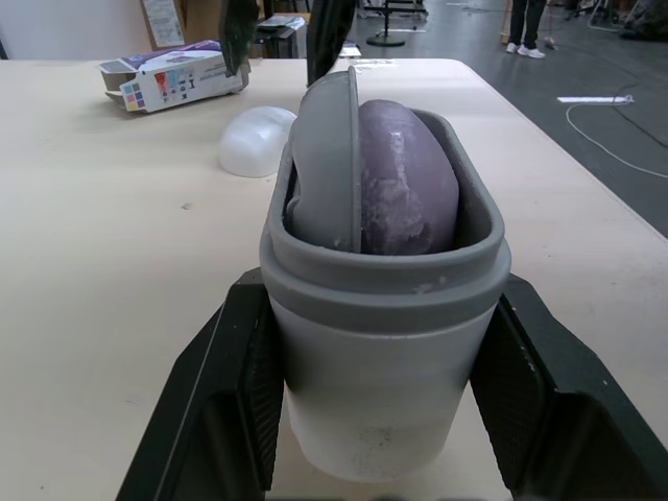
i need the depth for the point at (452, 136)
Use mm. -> 85
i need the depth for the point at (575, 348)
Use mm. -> 63
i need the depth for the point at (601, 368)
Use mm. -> 60
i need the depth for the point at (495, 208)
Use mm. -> 68
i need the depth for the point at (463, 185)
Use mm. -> 75
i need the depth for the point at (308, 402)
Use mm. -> 82
